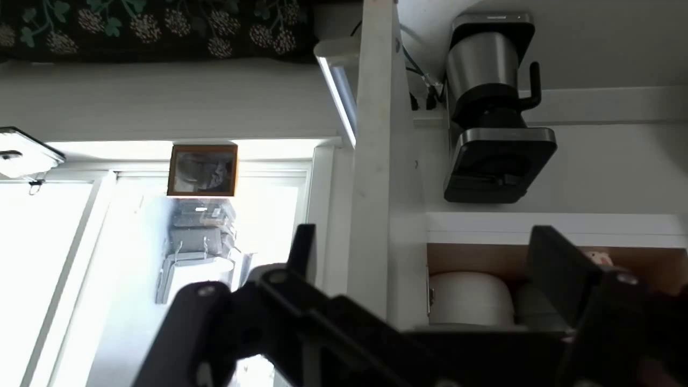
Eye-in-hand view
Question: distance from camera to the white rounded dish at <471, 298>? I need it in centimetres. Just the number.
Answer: 68.5

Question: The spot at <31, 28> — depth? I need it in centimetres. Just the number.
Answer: 114.0

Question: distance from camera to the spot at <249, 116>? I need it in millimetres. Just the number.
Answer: 1156

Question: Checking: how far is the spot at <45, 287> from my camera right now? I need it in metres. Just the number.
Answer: 1.064

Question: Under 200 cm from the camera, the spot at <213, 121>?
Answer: yep

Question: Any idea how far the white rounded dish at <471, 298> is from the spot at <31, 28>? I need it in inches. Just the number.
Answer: 54.5

